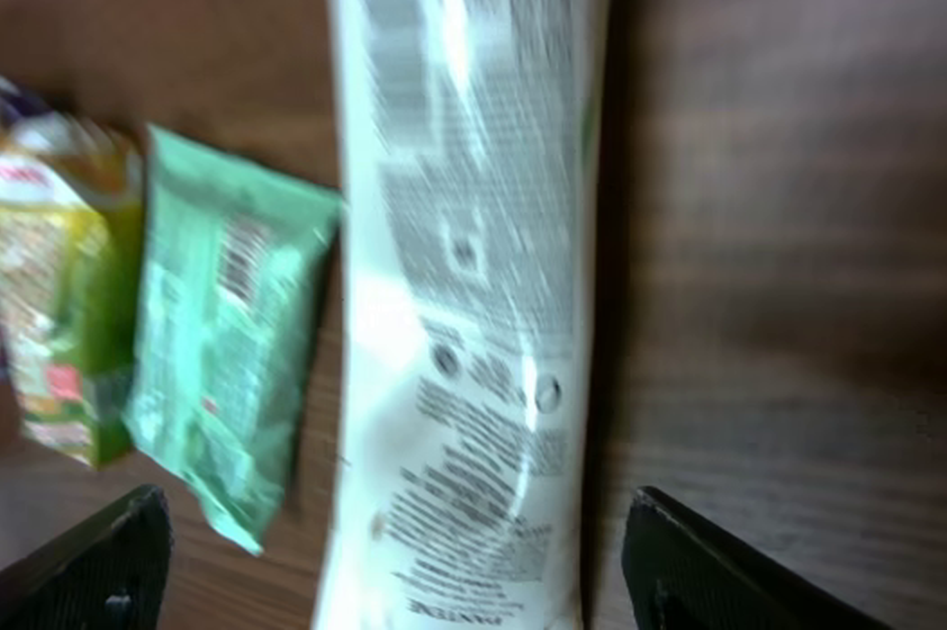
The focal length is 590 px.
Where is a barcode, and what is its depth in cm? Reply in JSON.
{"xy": [245, 243], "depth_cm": 17.3}
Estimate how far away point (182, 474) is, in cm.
21.2
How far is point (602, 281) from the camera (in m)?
0.130
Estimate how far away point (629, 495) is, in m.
0.137
